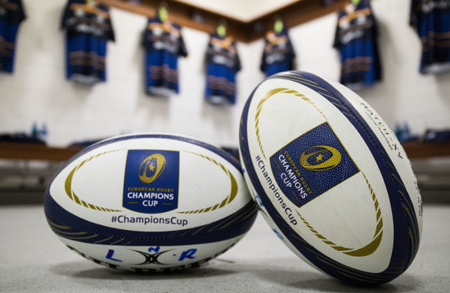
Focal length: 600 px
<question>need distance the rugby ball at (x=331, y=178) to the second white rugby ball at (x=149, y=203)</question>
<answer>about 0.237 m</answer>
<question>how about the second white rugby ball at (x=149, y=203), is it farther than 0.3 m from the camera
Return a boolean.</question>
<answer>true</answer>
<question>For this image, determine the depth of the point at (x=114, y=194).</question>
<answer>about 0.779 m</answer>
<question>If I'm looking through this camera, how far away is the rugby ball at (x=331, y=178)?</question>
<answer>about 0.708 m</answer>
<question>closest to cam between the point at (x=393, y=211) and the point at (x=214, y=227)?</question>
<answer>the point at (x=393, y=211)</answer>
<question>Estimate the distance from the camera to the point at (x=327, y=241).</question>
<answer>about 0.715 m</answer>
